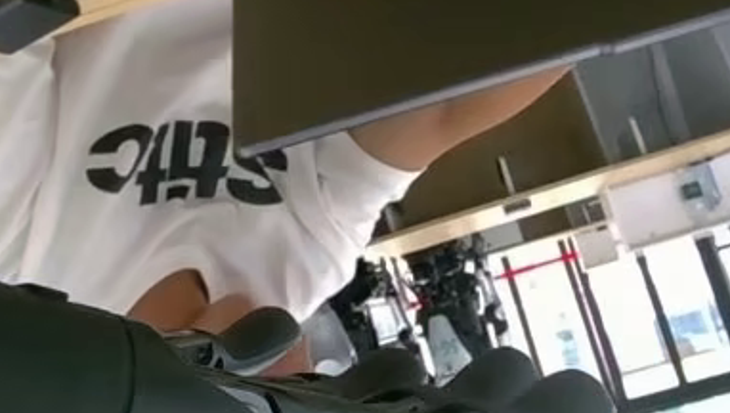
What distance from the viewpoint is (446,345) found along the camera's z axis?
4584 millimetres

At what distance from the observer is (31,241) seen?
667mm

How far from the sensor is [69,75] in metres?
0.673

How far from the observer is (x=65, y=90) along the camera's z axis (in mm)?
673
